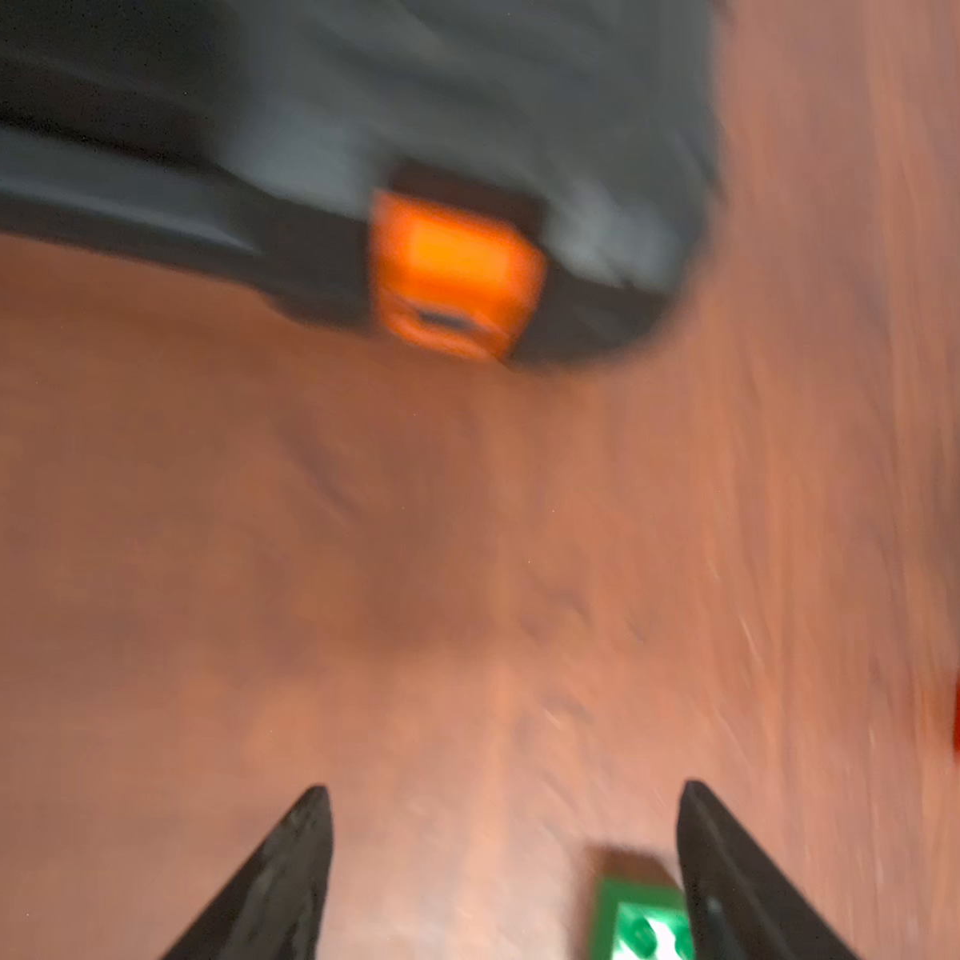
Measured along the approach axis, the fingertips are short of the orange latch by 90 millimeters.
Right now, the green lego brick seen at x=642, y=928 is 124 millimeters from the gripper tips.
Relative to the end effector, the orange latch falls on the left.
The up/down move of the end effector in its own frame that lines it up with the orange latch is 74 millimeters up.
